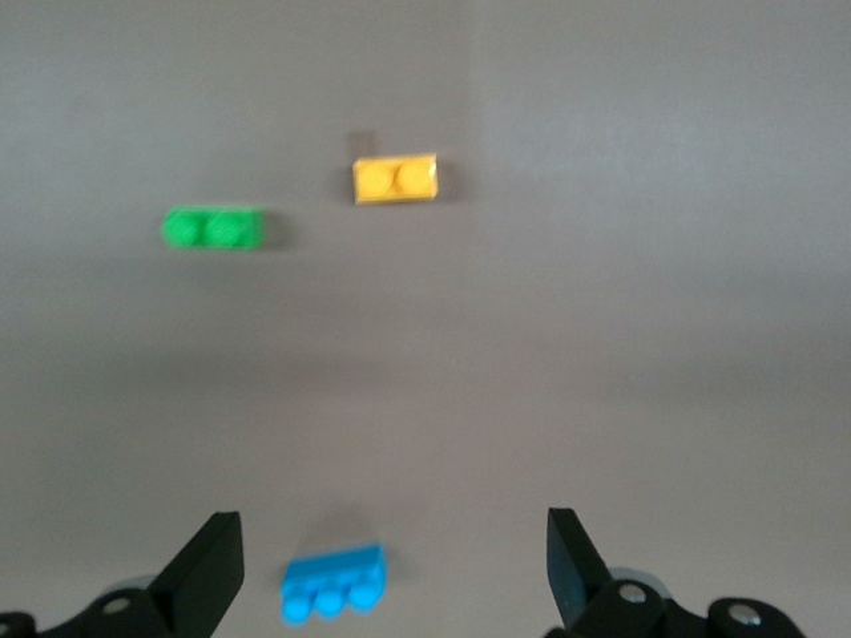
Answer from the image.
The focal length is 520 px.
Input: Estimate depth: the green brick. I need it in cm.
Output: 39.1
Input: Compute the depth of the block located at (323, 584) in camera coordinates. I need it in cm.
Output: 48.4
Input: how wide the green brick is? I need it in cm.
Output: 3.3
Input: How long is the green brick in actual size? I need it in cm.
Output: 7.6
